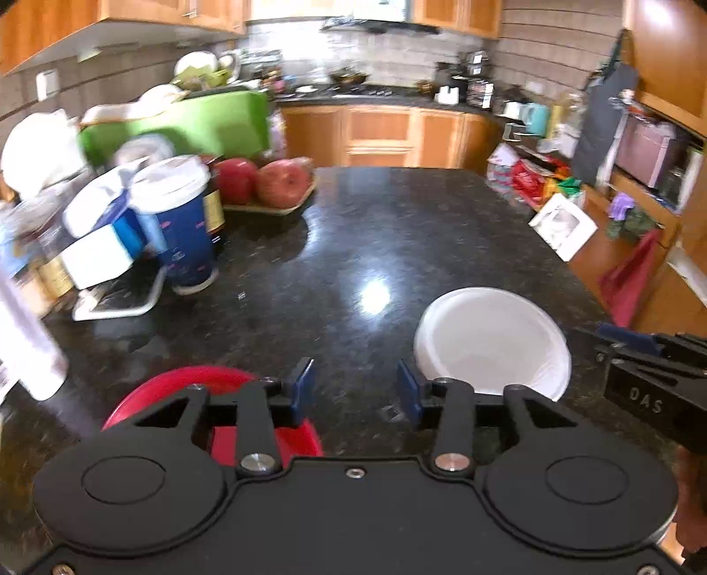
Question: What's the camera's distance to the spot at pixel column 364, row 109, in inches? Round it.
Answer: 90 inches

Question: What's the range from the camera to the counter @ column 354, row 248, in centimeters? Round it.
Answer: 45 centimeters

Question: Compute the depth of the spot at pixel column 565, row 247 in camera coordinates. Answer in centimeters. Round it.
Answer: 142 centimeters

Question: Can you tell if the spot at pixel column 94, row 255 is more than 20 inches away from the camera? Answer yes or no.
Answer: no

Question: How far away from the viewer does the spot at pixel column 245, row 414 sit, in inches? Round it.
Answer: 3 inches

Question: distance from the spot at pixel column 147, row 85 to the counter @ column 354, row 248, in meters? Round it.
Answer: 1.55 meters

